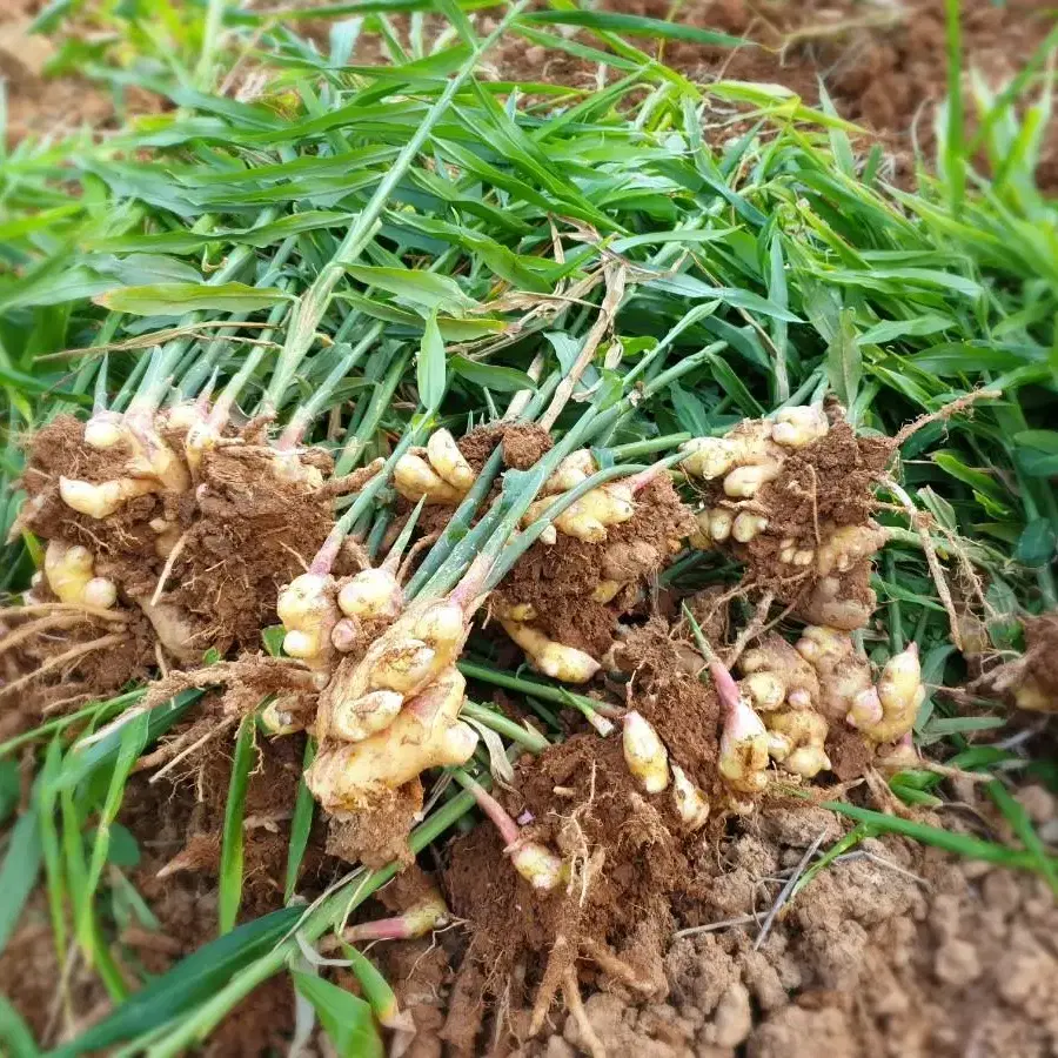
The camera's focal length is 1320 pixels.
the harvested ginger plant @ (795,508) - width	6in
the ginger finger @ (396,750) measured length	4in
